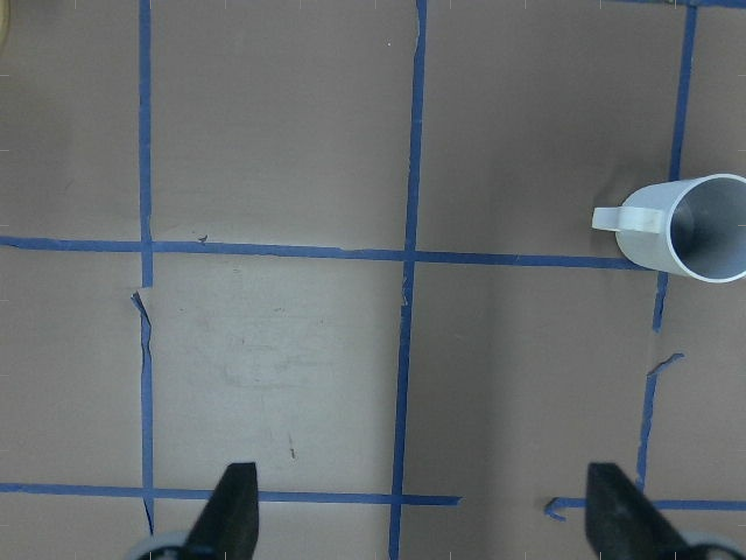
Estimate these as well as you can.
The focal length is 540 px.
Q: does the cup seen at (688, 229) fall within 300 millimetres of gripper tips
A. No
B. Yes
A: A
